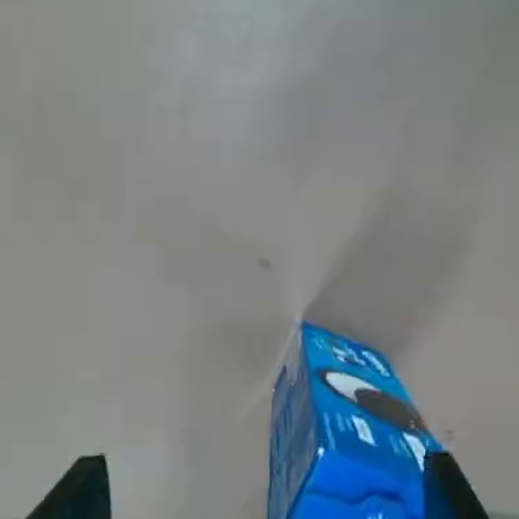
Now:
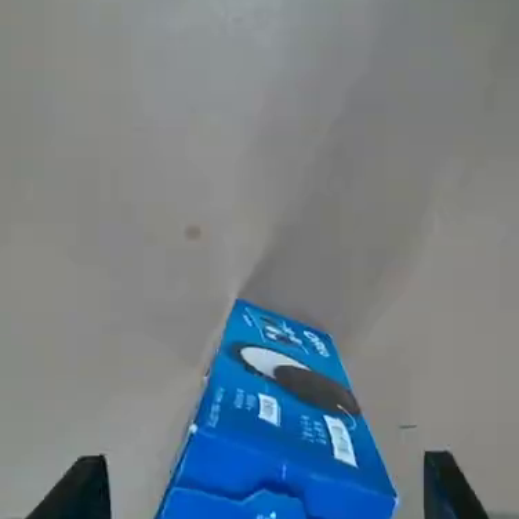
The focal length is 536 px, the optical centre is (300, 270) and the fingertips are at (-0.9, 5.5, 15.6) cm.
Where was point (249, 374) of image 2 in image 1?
[337, 398]
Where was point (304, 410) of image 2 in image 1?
[387, 429]
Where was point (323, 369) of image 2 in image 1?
[388, 388]
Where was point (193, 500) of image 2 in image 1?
[320, 504]
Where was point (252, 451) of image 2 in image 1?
[364, 467]
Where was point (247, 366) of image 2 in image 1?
[334, 390]
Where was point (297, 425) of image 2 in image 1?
[388, 444]
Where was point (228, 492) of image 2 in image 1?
[345, 497]
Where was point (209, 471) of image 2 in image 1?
[331, 482]
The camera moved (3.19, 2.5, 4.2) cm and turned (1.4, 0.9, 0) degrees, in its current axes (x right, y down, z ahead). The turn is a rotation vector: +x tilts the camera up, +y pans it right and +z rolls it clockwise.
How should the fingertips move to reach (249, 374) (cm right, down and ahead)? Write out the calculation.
Same point in image 1: (337, 398)
Lens distortion: small
With the camera's turn undone = (337, 398) rotated by (-1.4, -0.9, 0) degrees = (329, 412)
Parallax in x = 329 − 249 = 80 px
Pixels from centre = 329 − 300 = 29 px
Depth = (focal length × move right − pixels from centre × move ahead) / parallax = (536 × 3.19 − 29 × 4.2) / 80 = (1709.84 − 121.8) / 80 = 1588.04 / 80 = 19.9 cm
Right of the camera = (x − centre x) × depth / focal length = (249 − 300) × 19.9 / 536 = -1.9 cm
Down from the camera = (y − centre y) × depth / focal length = (374 − 270) × 19.9 / 536 = 3.9 cm
Offset = (right, down, depth) − fingertips = (-1.9, 3.9, 19.9) − (-0.9, 5.5, 15.6) = (-1.0, -1.6, 4.3) cm
Between the fingers? no
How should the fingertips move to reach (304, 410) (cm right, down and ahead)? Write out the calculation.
Same point in image 1: (387, 429)
Lens distortion: small
With the camera's turn undone = (387, 429) rotated by (-1.4, -0.9, 0) degrees = (379, 443)
Parallax in x = 379 − 304 = 75 px
Pixels from centre = 379 − 300 = 79 px
Depth = (focal length × move right − pixels from centre × move ahead) / parallax = (536 × 3.19 − 79 × 4.2) / 75 = (1709.84 − 331.8) / 75 = 1378.04 / 75 = 18.4 cm
Right of the camera = (x − centre x) × depth / focal length = (304 − 300) × 18.4 / 536 = 0.1 cm
Down from the camera = (y − centre y) × depth / focal length = (410 − 270) × 18.4 / 536 = 4.8 cm
Offset = (right, down, depth) − fingertips = (0.1, 4.8, 18.4) − (-0.9, 5.5, 15.6) = (1.0, -0.7, 2.8) cm
Between the fingers? no
